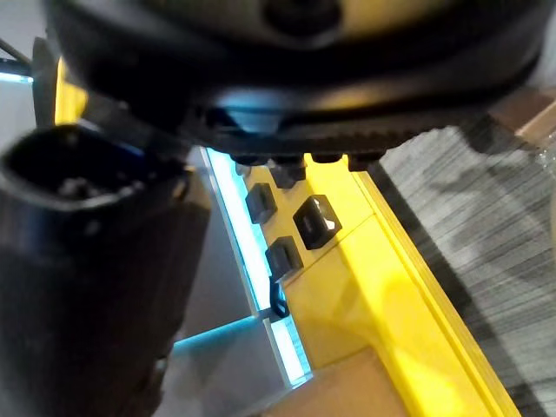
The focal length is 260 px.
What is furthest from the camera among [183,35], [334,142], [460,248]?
[460,248]

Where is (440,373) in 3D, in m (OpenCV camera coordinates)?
(0.284, 0.290, 0.480)

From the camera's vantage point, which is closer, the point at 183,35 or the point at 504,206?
the point at 183,35

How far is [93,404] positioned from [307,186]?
0.70 metres

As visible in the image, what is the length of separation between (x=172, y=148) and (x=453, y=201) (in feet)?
2.45

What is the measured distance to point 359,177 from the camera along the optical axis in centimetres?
60.3

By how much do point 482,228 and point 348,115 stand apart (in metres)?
0.71

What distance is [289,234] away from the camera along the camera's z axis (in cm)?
81.6

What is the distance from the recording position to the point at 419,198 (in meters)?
0.73

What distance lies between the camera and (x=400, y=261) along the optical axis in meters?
0.53

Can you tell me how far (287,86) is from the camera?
5.4 centimetres

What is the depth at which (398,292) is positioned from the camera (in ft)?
1.77

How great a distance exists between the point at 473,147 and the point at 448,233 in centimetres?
21.5

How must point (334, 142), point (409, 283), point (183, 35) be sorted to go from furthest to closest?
1. point (409, 283)
2. point (334, 142)
3. point (183, 35)

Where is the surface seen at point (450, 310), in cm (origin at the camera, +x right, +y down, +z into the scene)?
(30.6, 17.9, 48.9)

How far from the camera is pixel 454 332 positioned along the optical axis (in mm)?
464

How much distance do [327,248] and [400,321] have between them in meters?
0.24

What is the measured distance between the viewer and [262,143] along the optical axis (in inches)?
2.74

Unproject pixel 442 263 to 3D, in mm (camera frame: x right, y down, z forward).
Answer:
(413, 131, 692)

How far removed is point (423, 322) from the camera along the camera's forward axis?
501 mm

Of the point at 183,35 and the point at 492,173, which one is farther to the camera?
the point at 492,173

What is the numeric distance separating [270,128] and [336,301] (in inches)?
26.65

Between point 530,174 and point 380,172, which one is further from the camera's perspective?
point 380,172
